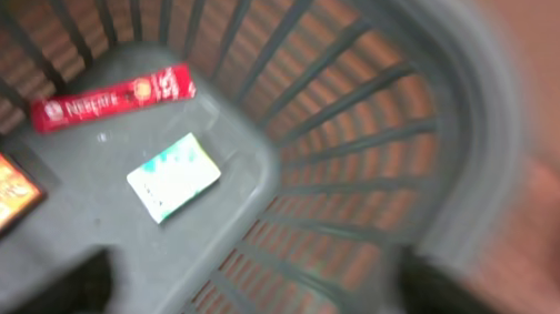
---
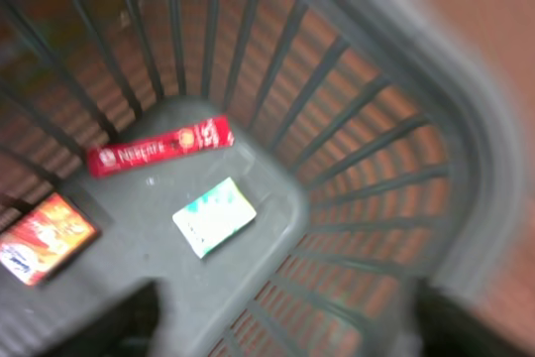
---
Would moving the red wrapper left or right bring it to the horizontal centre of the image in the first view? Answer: Right
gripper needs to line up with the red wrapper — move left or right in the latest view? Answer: Left
